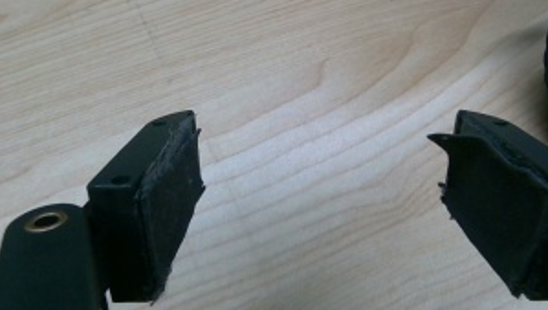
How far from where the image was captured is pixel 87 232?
0.071 meters

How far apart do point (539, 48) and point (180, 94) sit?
18.1cm

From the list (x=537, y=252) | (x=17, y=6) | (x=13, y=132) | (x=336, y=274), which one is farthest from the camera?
(x=17, y=6)

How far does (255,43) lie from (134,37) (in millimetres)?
60

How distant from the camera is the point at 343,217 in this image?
15.3cm

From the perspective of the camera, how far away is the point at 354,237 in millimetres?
149

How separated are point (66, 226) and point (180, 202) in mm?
27

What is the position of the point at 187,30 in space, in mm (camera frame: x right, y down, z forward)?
(-43, -63, 202)

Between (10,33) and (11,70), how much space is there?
0.025 meters

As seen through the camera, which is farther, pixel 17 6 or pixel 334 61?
pixel 17 6

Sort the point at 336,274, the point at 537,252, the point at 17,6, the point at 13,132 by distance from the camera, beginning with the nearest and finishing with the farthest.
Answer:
the point at 537,252 < the point at 336,274 < the point at 13,132 < the point at 17,6

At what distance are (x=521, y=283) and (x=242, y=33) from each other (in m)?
0.164

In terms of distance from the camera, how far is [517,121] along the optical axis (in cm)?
17.3

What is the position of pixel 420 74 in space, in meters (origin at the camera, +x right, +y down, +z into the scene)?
(0.071, -0.039, 0.186)

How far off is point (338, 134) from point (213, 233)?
6.6 centimetres

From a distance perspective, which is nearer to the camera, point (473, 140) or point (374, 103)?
point (473, 140)

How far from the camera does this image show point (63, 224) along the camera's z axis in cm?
7.2

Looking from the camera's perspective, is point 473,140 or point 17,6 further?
point 17,6

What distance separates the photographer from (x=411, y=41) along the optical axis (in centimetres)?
19.7

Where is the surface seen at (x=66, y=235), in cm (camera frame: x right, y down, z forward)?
(-3.5, 1.4, 6.9)

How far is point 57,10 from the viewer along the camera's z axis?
20.9cm

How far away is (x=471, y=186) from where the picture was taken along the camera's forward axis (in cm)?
9.3

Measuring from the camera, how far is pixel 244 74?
0.615 feet
